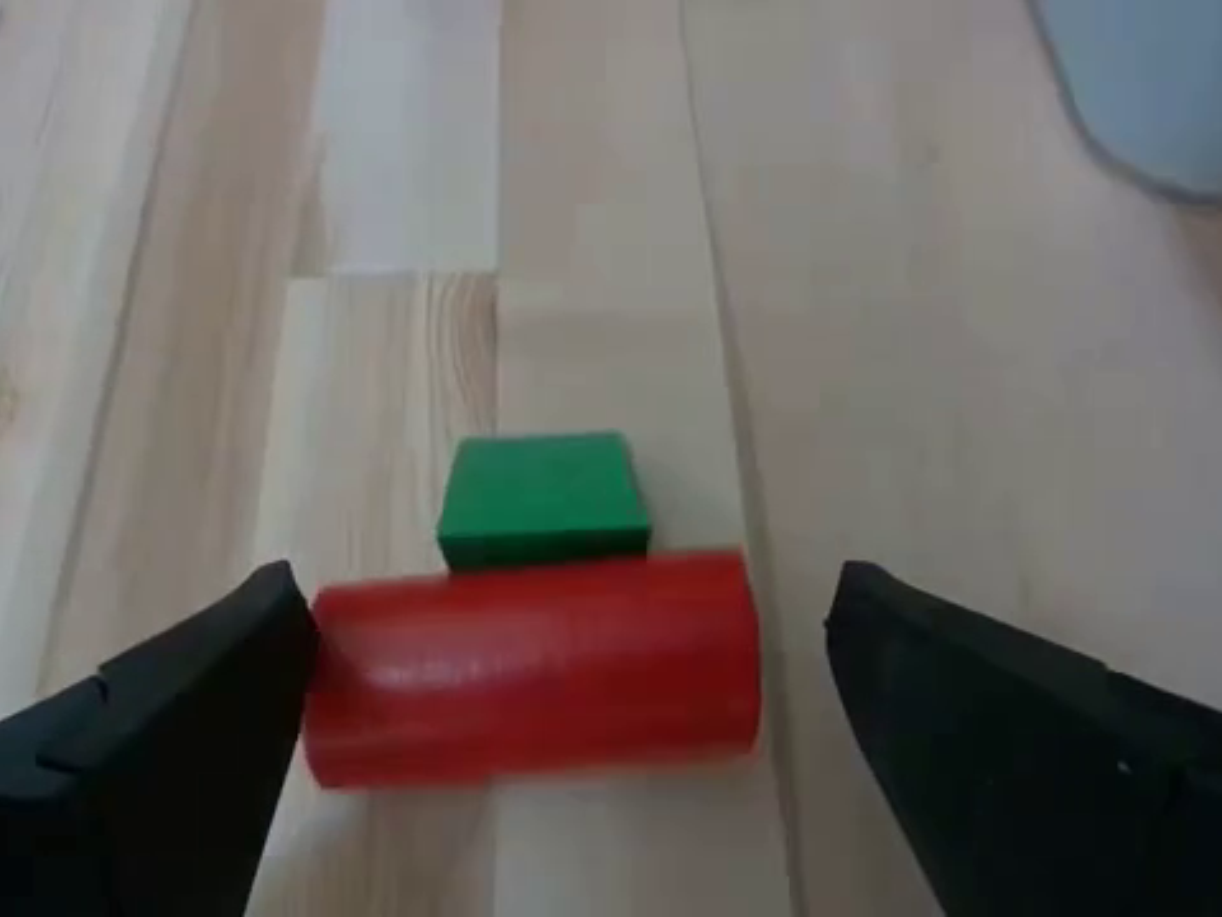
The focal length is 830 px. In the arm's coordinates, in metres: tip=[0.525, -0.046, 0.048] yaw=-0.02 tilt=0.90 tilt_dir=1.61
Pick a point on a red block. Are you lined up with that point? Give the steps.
Red block: at (530, 668)
Going straight down, the gripper lands at: (567, 622)
Gap right in the picture ≈ -0.006 m
Gap up in the picture ≈ -0.006 m
Picture right, in the arm's axes = (cos(yaw), sin(yaw)) = (cos(-0.02), sin(-0.02)) = (1.000, -0.020)
Picture up, in the arm's axes = (-sin(yaw), cos(yaw)) = (0.020, 1.000)
Move = gap right × picture right + gap up × picture up = -0.006 × (1.000, -0.020) + (-0.006) × (0.020, 1.000) = (-0.006, -0.006) m
Goal = tip + move = (0.525, -0.046) + (-0.006, -0.006) = (0.519, -0.052) m
Length of the move = √((-0.006)² + (-0.006)²) = 0.008 m
Lined up (within 0.02 m)? 0.008 < 0.02, so yes
